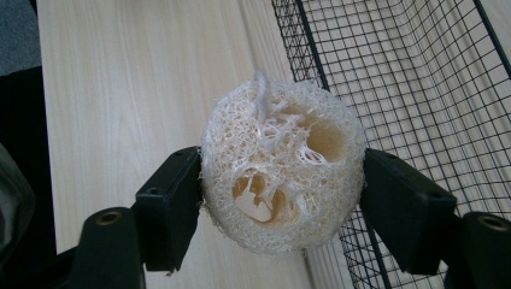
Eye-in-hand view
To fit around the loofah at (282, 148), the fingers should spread 0.055 metres.
